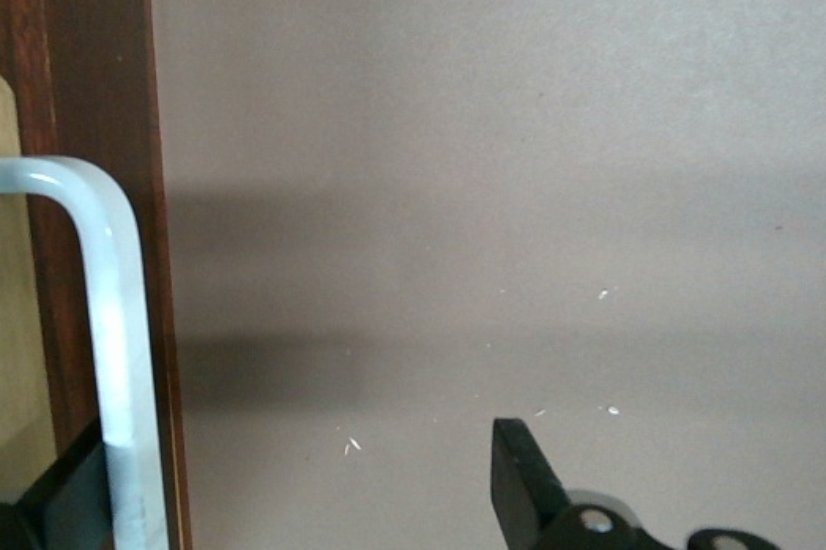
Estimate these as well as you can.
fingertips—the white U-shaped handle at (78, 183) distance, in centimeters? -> 9.3 centimeters, roughly.
